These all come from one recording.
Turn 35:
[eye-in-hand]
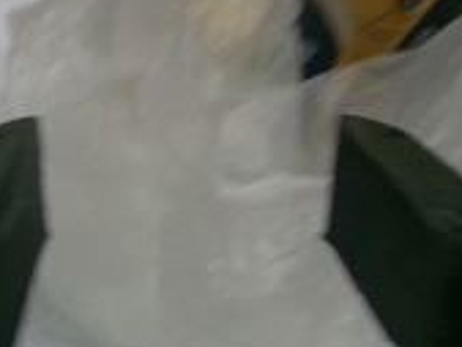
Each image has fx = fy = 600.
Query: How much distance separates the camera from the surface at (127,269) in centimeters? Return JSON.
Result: {"estimate_cm": 20.9}
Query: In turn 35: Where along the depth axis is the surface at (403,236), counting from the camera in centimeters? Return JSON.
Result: {"estimate_cm": 8.3}
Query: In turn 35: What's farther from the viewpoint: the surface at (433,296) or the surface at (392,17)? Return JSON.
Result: {"estimate": "surface at (392,17)"}
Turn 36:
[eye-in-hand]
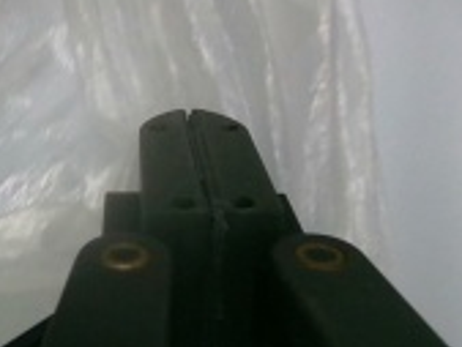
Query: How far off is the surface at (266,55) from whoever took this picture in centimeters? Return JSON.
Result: {"estimate_cm": 13.1}
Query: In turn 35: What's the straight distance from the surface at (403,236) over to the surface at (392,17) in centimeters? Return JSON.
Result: {"estimate_cm": 14.9}
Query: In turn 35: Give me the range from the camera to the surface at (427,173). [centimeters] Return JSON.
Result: {"estimate_cm": 8.7}
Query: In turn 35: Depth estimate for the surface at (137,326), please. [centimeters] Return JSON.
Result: {"estimate_cm": 20.6}
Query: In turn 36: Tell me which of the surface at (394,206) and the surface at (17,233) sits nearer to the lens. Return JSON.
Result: {"estimate": "surface at (17,233)"}
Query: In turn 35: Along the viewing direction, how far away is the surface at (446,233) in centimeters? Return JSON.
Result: {"estimate_cm": 7.5}
